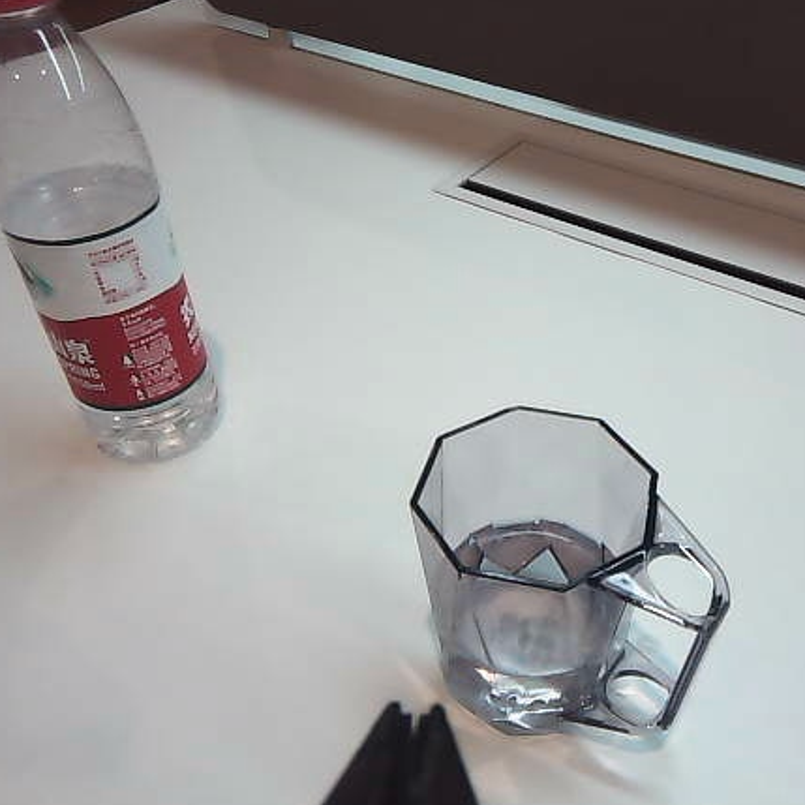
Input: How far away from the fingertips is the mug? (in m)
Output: 0.230 m.
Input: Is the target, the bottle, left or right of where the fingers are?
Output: Left.
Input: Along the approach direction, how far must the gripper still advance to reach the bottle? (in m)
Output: 0.258 m.
